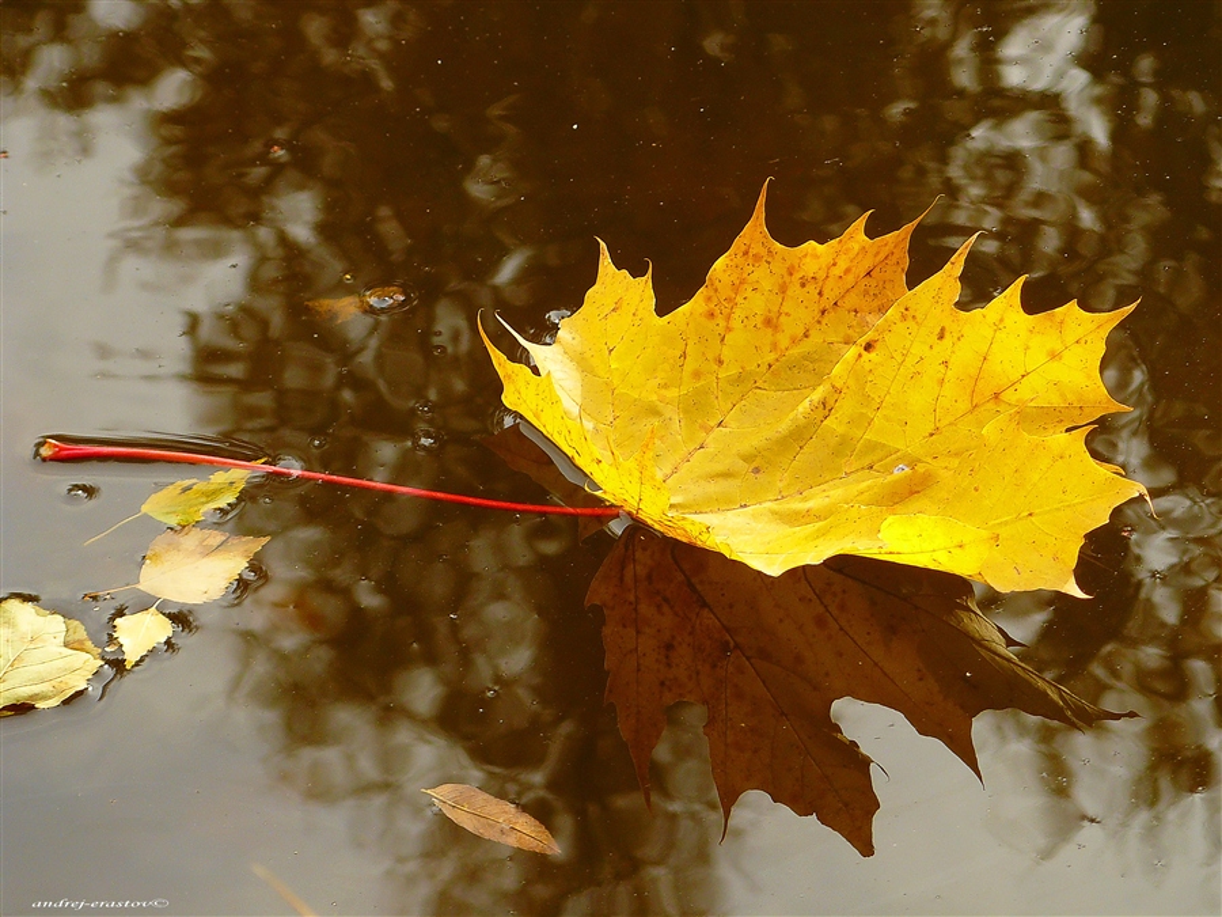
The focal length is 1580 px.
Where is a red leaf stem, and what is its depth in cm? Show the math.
Pixel: (197, 458)
Edge pixels: (38, 446), (617, 515)
Span in the image = √((617 - 38)² + (515 - 446)²) = 583 px
Actual span ≈ 12.5 cm
Depth = focal length × actual span / span in the image = 1580 × 12.5 / 583 = 33.9 cm
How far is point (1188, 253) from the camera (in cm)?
37.3
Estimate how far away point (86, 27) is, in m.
0.428
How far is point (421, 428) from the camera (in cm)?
34.3
